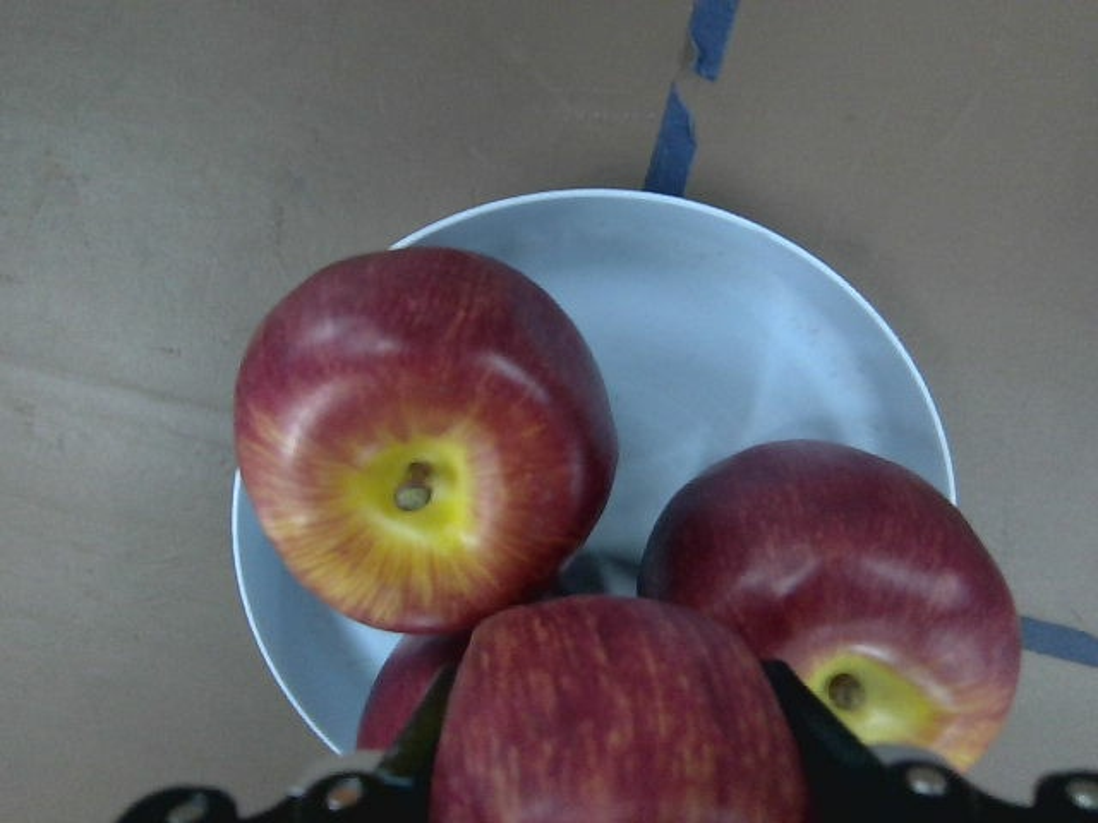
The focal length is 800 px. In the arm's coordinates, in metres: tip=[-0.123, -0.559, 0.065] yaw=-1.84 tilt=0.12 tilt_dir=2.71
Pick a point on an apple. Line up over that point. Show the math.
Apple: pixel (424, 432)
Spot straight below the gripper: (600, 569)
Offset right in the image ≈ -0.033 m
Offset up in the image ≈ 0.057 m
Image right, in the arm's axes = (cos(yaw), sin(yaw)) = (cos(-1.84), sin(-1.84)) = (-0.266, -0.964)
Image up, in the arm's axes = (-sin(yaw), cos(yaw)) = (0.964, -0.266)
Move = offset right · image right + offset up · image up = -0.033 · (-0.266, -0.964) + 0.057 · (0.964, -0.266) = (0.064, 0.017) m
New position = tip + move = (-0.123, -0.559) + (0.064, 0.017) = (-0.059, -0.542) m
Length of the move = √(0.064² + 0.017²) = 0.066 m
Lined up before the move (within 0.02 m)? 0.066 ≥ 0.02, so no
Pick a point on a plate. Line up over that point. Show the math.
Plate: pixel (729, 342)
Spot straight below the gripper: (600, 569)
Offset right in the image ≈ 0.033 m
Offset up in the image ≈ 0.064 m
Image right, in the arm's axes = (cos(yaw), sin(yaw)) = (cos(-1.84), sin(-1.84)) = (-0.266, -0.964)
Image up, in the arm's axes = (-sin(yaw), cos(yaw)) = (0.964, -0.266)
Move = offset right · image right + offset up · image up = 0.033 · (-0.266, -0.964) + 0.064 · (0.964, -0.266) = (0.053, -0.049) m
New position = tip + move = (-0.123, -0.559) + (0.053, -0.049) = (-0.070, -0.608) m
Length of the move = √(0.053² + (-0.049)²) = 0.072 m
Lined up before the move (within 0.02 m)? 0.072 ≥ 0.02, so no
